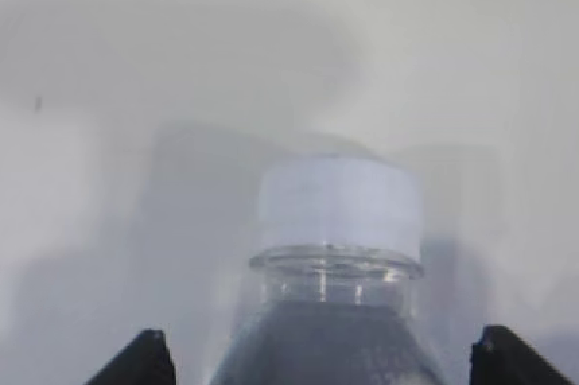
Input: To get the tool pointing straight at the white cap, which way do I go and by how much?
Output: Left 0.0 cm / up 2.8 cm
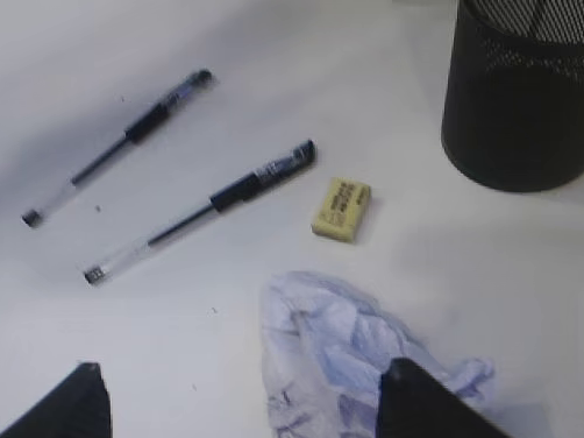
Input: To get the tool pointing straight at the pen holder at <528, 119>, which way do I go and by how much?
Output: Right 12.7 cm / up 2.5 cm
